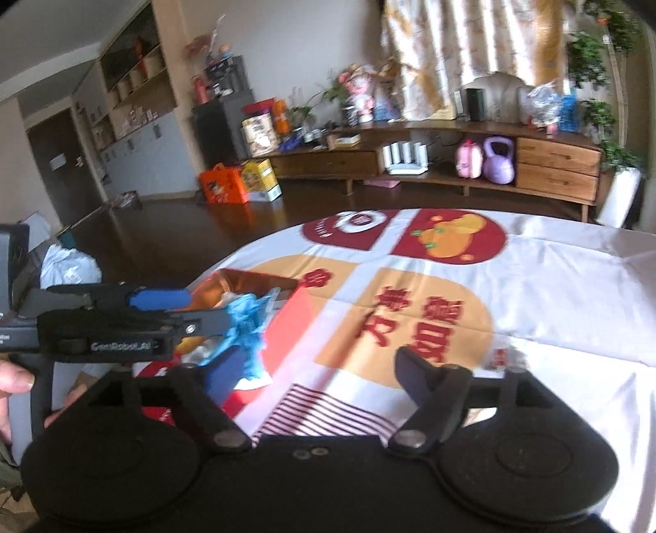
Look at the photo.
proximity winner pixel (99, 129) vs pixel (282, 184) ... pixel (282, 184)
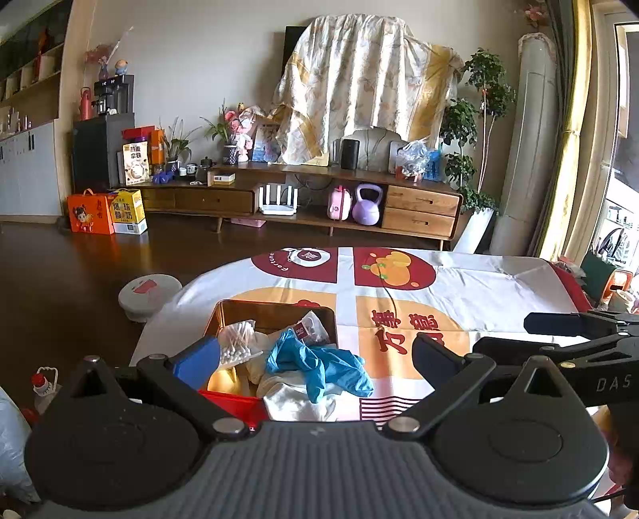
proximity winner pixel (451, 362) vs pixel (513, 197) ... pixel (451, 362)
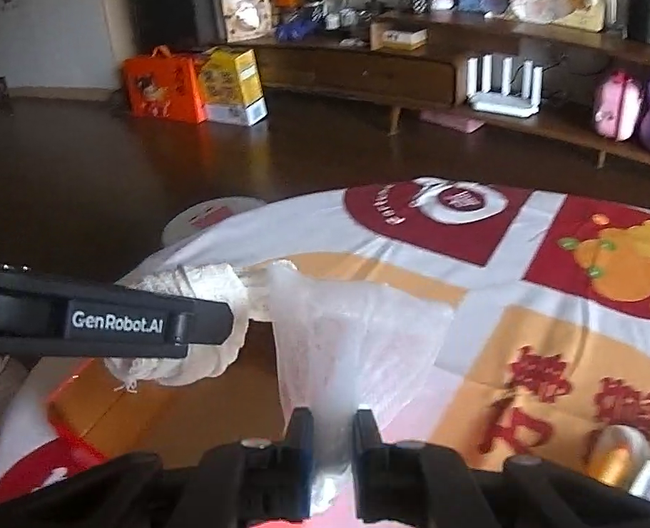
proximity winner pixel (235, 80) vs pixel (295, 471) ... pixel (295, 471)
